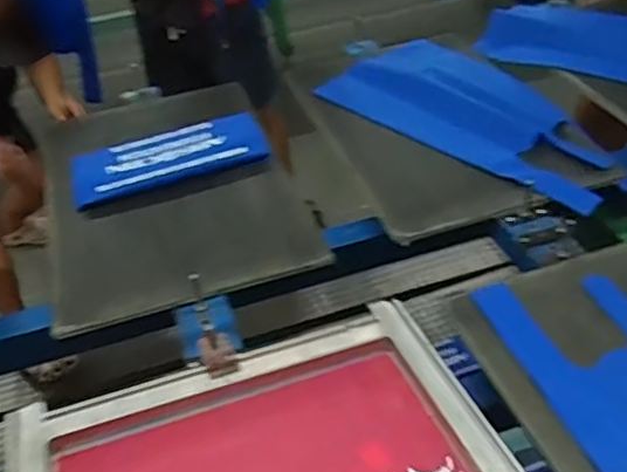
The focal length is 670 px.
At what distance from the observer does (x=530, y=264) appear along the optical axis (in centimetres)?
99.1

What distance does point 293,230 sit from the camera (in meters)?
1.047

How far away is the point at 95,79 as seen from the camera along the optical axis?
85.21 inches

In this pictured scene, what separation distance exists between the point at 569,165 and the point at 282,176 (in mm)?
481

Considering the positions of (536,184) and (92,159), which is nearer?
(536,184)

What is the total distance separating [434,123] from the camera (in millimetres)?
1233

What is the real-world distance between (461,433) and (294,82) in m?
0.886

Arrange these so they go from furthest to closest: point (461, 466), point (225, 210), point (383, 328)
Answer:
point (225, 210)
point (383, 328)
point (461, 466)

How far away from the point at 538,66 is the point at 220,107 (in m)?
0.650

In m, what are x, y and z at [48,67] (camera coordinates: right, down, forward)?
(-0.701, -0.446, 1.754)

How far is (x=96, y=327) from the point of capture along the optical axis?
2.980ft

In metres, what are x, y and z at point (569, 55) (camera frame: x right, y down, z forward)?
(0.544, -0.384, 1.431)

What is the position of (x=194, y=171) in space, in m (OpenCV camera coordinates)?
(-0.202, -0.110, 1.134)

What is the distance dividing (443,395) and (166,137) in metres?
0.699

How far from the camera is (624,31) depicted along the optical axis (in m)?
1.447

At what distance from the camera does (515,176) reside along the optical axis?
1064 mm

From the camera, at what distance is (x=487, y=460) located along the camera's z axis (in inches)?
26.20

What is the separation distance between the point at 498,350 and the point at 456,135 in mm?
504

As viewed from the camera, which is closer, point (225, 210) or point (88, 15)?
point (225, 210)

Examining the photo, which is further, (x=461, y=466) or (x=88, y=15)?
(x=88, y=15)

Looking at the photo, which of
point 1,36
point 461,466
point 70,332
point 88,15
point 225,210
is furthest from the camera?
point 88,15

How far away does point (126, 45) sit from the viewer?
6.928ft

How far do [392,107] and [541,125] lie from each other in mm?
279
